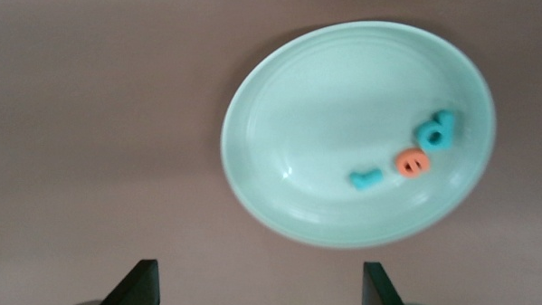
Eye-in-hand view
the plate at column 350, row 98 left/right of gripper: Right.
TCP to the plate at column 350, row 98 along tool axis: 4.2 inches.
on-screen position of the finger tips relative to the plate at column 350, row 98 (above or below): Below.
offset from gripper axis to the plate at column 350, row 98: Right: 2.3 inches, up: 3.2 inches.
